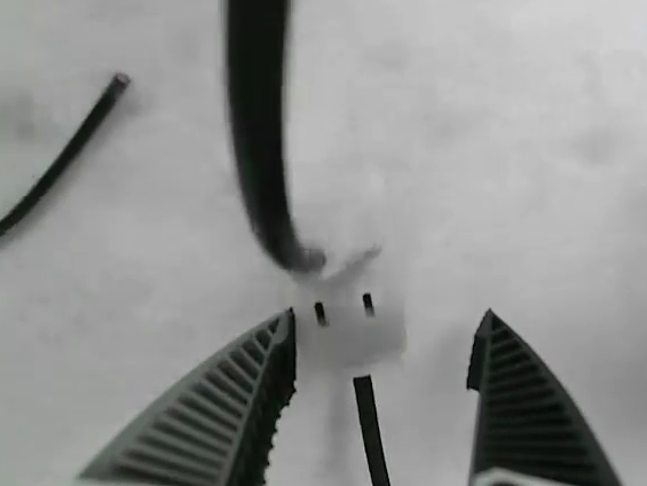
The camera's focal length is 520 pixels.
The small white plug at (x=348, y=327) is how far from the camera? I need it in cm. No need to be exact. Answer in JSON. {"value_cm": 16}
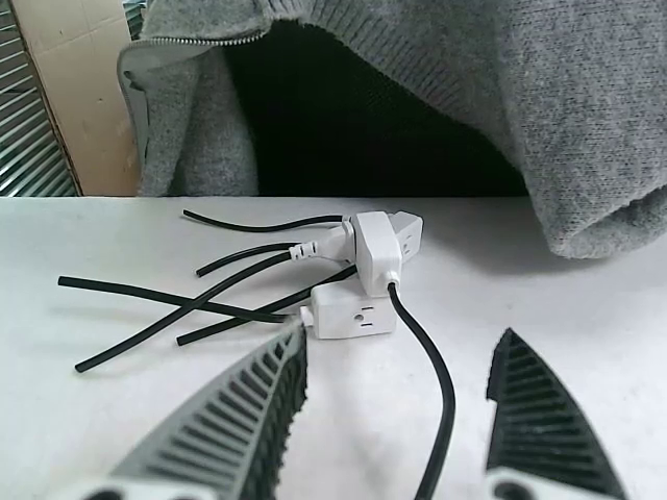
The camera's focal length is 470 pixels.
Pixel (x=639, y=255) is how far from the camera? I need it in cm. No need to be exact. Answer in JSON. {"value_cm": 35}
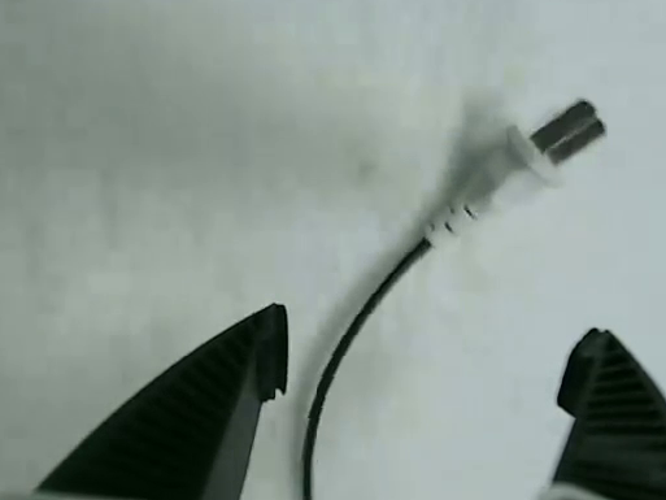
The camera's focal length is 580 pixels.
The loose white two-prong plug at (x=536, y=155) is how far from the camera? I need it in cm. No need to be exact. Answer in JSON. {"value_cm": 16}
